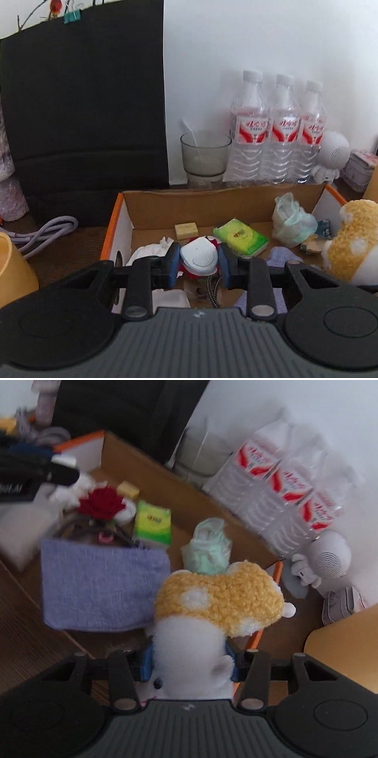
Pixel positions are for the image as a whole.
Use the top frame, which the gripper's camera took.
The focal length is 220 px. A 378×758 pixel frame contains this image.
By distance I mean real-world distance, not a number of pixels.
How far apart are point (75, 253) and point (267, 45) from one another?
47.0cm

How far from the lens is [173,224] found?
32.8 cm

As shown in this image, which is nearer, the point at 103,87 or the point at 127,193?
the point at 103,87

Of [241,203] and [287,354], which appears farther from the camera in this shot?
[241,203]

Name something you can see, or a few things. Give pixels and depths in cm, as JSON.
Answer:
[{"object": "box", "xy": [201, 200], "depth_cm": 31.0}, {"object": "white mask", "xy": [199, 255], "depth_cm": 13.4}]

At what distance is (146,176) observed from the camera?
30.4 centimetres

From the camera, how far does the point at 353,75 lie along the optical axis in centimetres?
33.1

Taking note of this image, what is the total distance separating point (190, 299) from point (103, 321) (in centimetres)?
19.6

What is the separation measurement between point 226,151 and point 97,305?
317 mm

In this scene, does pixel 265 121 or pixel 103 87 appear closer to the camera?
pixel 103 87

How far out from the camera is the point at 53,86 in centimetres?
22.2

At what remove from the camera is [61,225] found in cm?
30.2

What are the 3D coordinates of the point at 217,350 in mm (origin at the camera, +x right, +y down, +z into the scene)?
(6, 40, 43)

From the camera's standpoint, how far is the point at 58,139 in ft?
0.86

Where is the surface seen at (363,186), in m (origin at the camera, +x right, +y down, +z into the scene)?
(0.420, -0.009, 0.402)

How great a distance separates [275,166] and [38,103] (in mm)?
409

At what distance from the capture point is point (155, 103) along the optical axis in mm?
247

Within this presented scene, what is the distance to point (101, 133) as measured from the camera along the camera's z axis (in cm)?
26.5
